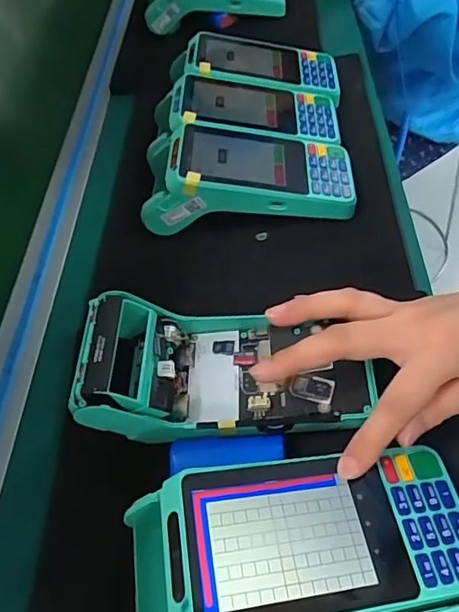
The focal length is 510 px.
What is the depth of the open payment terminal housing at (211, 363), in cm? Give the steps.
Edges: (77, 357), (372, 406)
Actual size ≈ 17.8 cm
Apparent size = √((372 - 77)² + (406 - 357)²) = 299 px
Distance from the camera = focal length · actual size / apparent size = 510 · 17.8 / 299 = 30.4 cm
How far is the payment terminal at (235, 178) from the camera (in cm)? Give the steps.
Edges: (140, 212), (356, 193)
Actual size ≈ 18.3 cm
Apparent size = √((356 - 140)² + (212 - 193)²) = 217 px
Distance from the camera = focal length · actual size / apparent size = 510 · 18.3 / 217 = 43.0 cm
